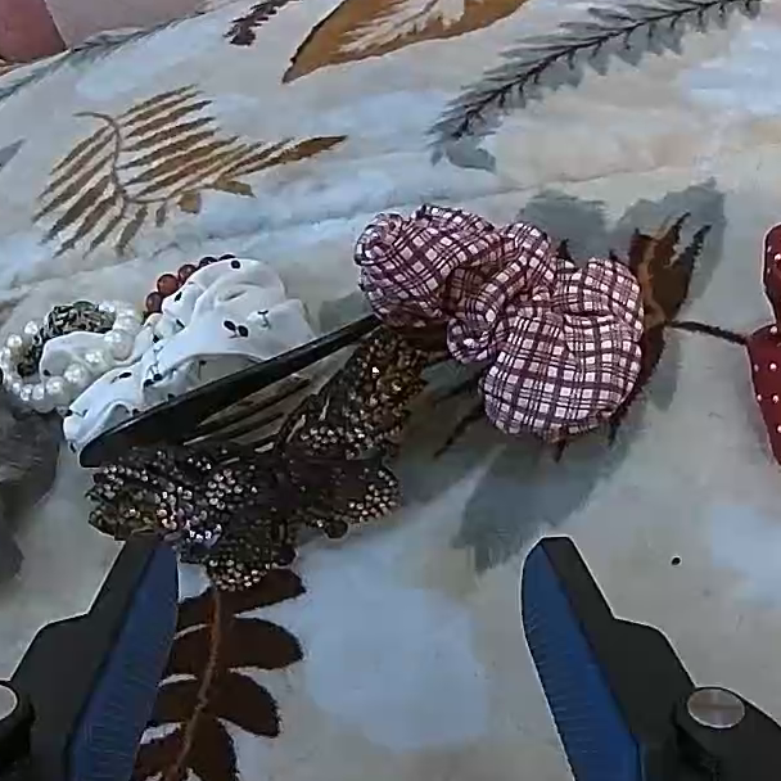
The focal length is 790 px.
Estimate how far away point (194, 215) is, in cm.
32.7
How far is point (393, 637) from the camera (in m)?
0.180
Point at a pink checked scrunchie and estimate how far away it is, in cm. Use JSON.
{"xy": [556, 325], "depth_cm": 20.0}
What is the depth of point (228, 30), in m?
0.495
